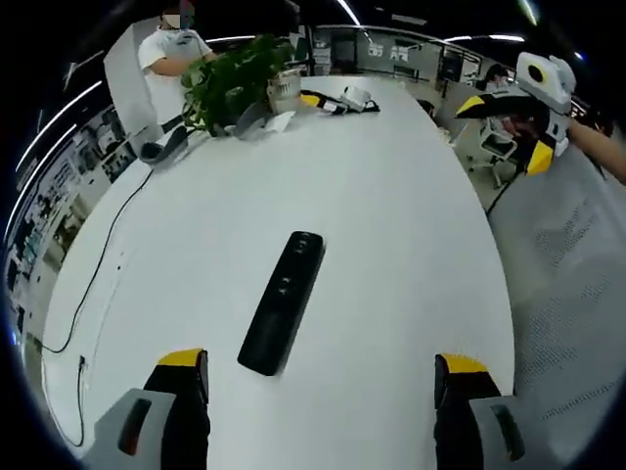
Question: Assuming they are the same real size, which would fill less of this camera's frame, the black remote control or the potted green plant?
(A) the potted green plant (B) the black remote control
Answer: A

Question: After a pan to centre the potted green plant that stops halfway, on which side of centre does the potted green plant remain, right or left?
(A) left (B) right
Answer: A

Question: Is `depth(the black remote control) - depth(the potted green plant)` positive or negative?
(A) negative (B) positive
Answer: A

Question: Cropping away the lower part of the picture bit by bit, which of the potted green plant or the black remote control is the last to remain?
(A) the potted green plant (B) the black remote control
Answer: A

